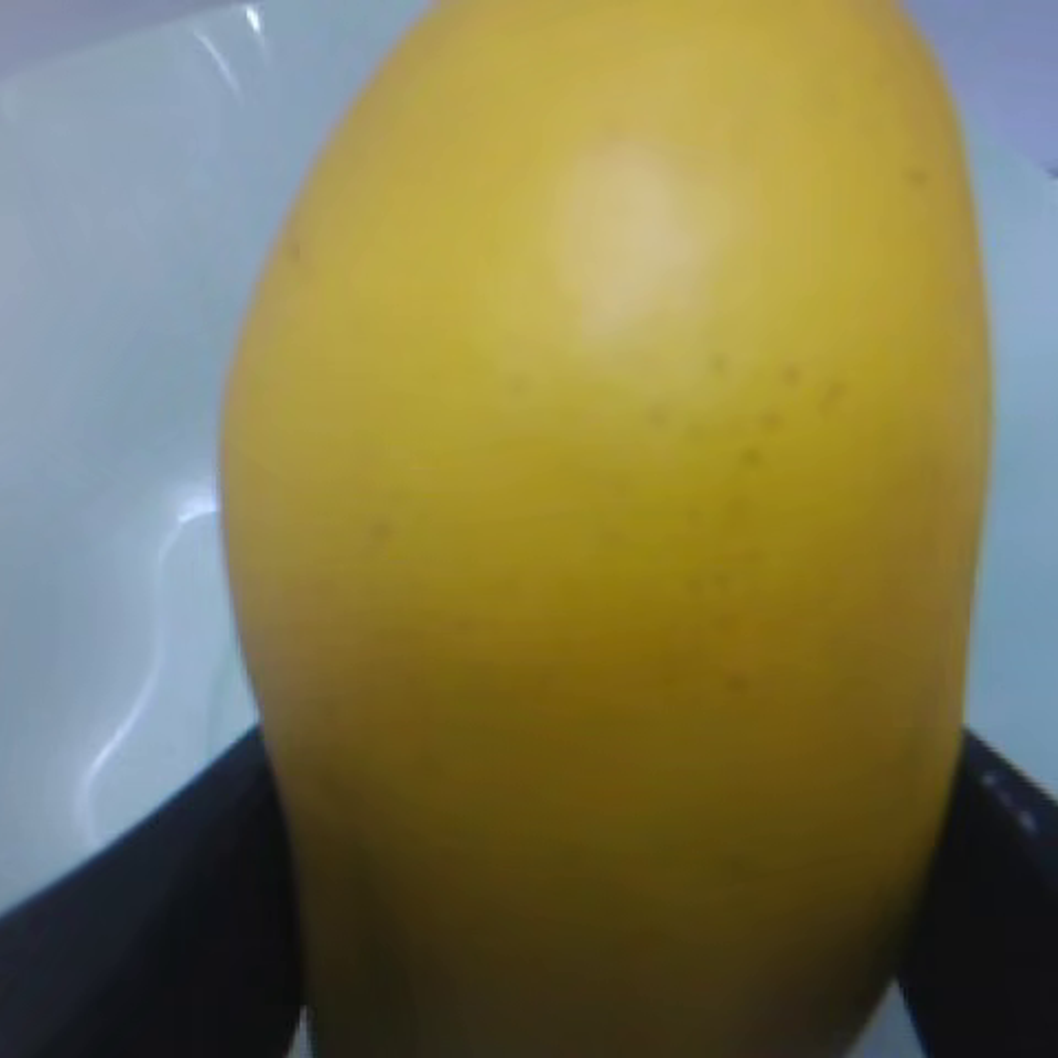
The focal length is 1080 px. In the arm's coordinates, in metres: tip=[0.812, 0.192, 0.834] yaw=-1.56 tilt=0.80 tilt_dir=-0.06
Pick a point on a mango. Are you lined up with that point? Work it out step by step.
Mango: at (618, 552)
Spot straight below the gripper: (603, 775)
Error right in the image ≈ -0.005 m
Error up in the image ≈ 0.003 m
Image right, in the arm's axes = (cos(yaw), sin(yaw)) = (cos(-1.56), sin(-1.56)) = (0.011, -1.000)
Image up, in the arm's axes = (-sin(yaw), cos(yaw)) = (1.000, 0.011)
Move = error right · image right + error up · image up = -0.005 · (0.011, -1.000) + 0.003 · (1.000, 0.011) = (0.003, 0.005) m
Target = tip + move = (0.812, 0.192) + (0.003, 0.005) = (0.815, 0.197) m
Distance to move = √(0.003² + 0.005²) = 0.006 m
Lined up (within 0.02 m)? 0.006 < 0.02, so yes
